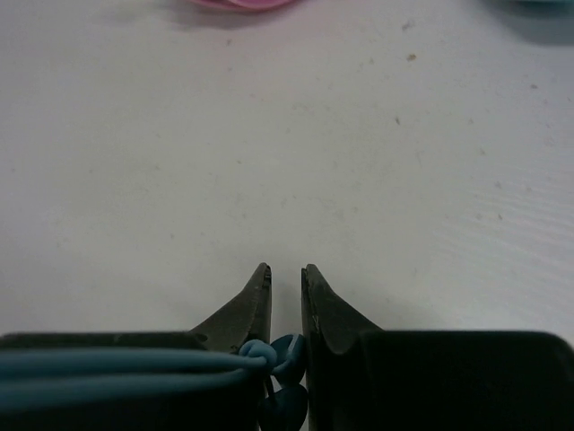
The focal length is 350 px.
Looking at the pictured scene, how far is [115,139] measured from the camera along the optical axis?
270 mm

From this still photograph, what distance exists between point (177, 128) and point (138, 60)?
9.4 centimetres

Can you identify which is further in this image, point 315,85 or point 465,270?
point 315,85

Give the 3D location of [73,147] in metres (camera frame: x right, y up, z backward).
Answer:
(-0.175, 0.056, -0.281)

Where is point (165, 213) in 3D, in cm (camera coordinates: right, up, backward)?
(-8.2, 0.3, -23.0)

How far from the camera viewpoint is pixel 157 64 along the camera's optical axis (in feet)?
0.949

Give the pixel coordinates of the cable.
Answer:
[135, 368]

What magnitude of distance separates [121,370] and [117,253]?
0.724 feet

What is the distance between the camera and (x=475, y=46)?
0.689ft

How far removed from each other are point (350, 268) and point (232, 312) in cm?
10.2

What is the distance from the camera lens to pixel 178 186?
0.773 feet

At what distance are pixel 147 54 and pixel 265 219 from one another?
19.8 cm

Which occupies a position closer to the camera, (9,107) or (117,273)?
(117,273)

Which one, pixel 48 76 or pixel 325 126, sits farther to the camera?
pixel 48 76

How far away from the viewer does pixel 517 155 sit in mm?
180

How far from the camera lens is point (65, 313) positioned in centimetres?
22.4

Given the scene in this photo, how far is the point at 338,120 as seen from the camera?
0.218 metres

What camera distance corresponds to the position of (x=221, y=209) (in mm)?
218
